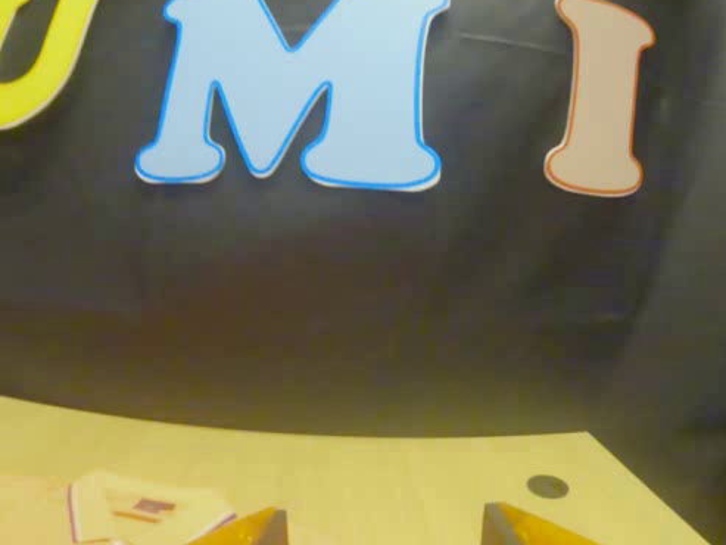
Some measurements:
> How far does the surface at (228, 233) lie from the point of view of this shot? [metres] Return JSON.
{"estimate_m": 0.527}
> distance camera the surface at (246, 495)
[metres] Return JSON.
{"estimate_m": 0.450}
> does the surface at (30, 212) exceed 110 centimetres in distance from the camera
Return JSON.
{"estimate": false}
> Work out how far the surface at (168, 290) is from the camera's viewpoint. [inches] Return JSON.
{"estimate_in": 21.2}
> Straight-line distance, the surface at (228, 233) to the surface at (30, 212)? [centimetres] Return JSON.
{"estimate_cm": 29.1}
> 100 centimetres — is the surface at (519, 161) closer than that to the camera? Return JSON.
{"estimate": true}
